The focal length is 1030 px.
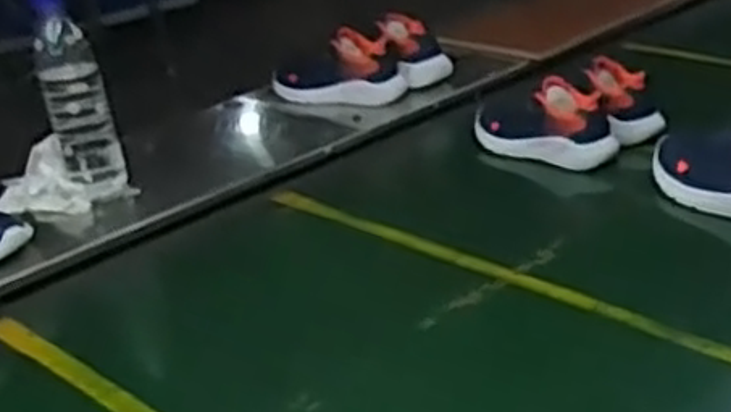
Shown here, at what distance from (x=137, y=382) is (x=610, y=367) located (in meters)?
0.742

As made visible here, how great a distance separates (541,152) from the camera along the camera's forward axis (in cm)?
124.6

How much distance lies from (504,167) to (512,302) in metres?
0.368

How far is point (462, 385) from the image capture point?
0.845m

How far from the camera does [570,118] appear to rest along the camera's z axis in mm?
1171

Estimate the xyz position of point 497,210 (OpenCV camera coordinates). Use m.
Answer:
(0.165, 0.006, 1.274)

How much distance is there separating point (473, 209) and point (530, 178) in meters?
0.087

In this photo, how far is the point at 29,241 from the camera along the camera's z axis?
1.126 meters

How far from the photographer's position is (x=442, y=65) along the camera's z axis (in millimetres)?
1419

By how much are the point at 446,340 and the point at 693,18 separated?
1081 millimetres

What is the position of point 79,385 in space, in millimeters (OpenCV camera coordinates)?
(-235, 151, 900)

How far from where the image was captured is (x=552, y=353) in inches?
33.67

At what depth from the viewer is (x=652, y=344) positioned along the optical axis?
32.69 inches

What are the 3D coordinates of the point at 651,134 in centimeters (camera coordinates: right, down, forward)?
(34.4, -8.7, 121.9)

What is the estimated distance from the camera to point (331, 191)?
4.760ft

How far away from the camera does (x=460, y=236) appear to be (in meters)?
1.302
